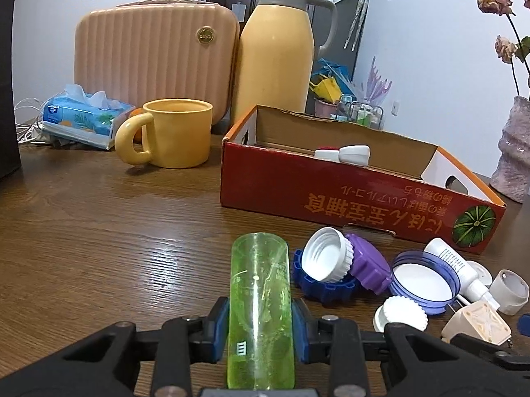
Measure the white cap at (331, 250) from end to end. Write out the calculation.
Actual size ≈ 3.7 cm
Opposite edges: (314, 278), (342, 234)
Size in pixels = √((342 - 314)² + (278 - 234)²) = 52 px
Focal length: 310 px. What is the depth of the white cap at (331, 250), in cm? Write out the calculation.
Depth = focal length × actual size / size in pixels = 310 × 3.7 / 52 = 22.1 cm
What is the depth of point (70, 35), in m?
2.021
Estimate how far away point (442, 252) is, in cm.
25.5
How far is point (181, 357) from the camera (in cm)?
7.7
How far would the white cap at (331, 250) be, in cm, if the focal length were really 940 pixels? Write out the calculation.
Depth = focal length × actual size / size in pixels = 940 × 3.7 / 52 = 66.9 cm
